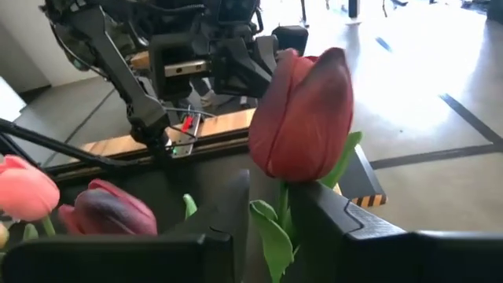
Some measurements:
Give me the side offset to the maroon tulip at (302, 118), measured from the fingertips. Answer in mm.
8 millimeters right

From where this photo was taken, how far away is the maroon tulip at (302, 118)? Answer in mm.
89 millimeters

